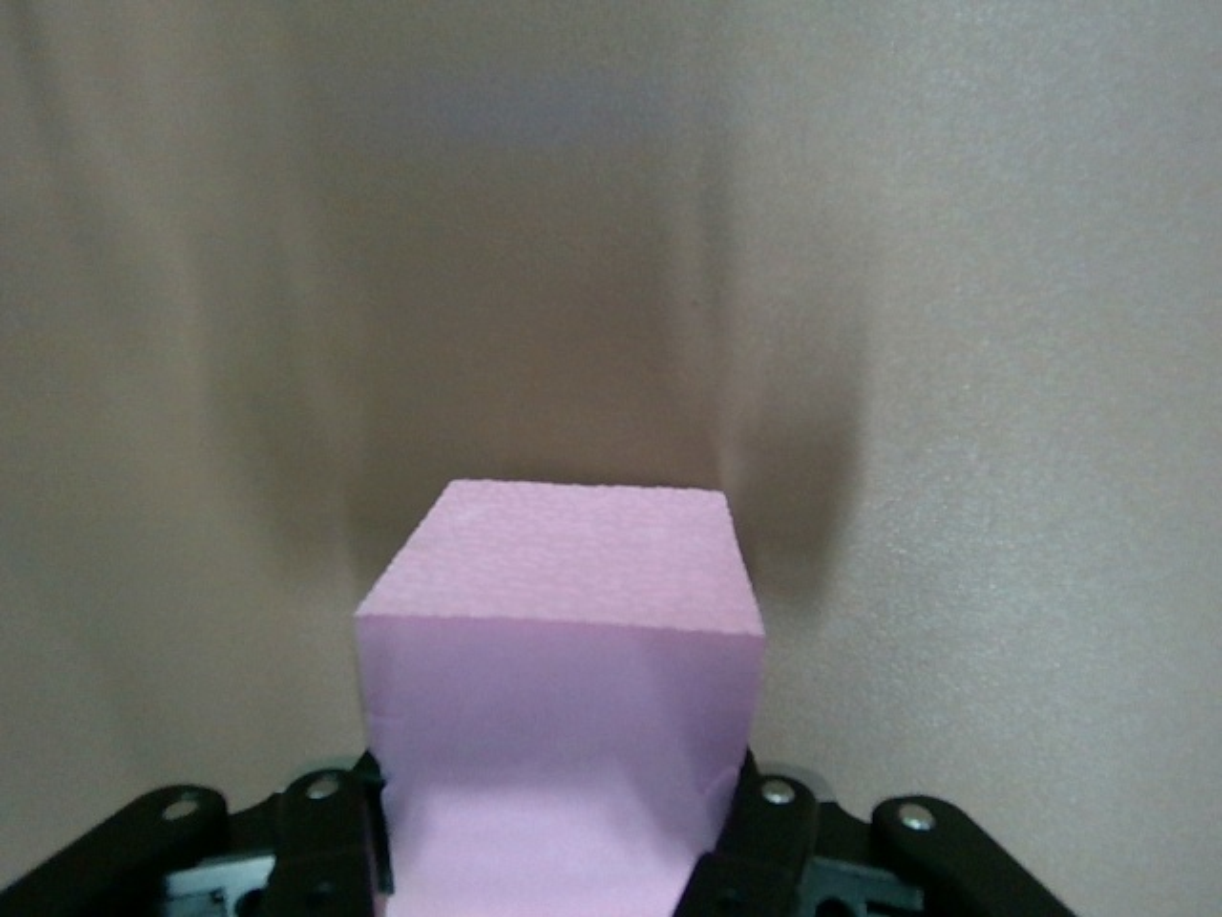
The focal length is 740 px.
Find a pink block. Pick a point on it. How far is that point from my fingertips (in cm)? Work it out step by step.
Where the fingertips would meet: pixel (570, 746), depth ~ 16.4 cm
Pink block: pixel (562, 639), depth ~ 10.3 cm
Forward = object depth - fingertip depth = 10.3 - 16.4 = -6.1 cm
Right of the fingertips ~ 0.3 cm
Down from the fingertips ~ -3.8 cm
Straight-line distance = sqrt(forward**2 + right**2 + down**2) = sqrt((-6.1)**2 + 0.3**2 + (-3.8)**2) = 7.2 cm
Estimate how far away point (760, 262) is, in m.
0.15
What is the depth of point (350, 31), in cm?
14.9
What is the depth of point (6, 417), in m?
0.19
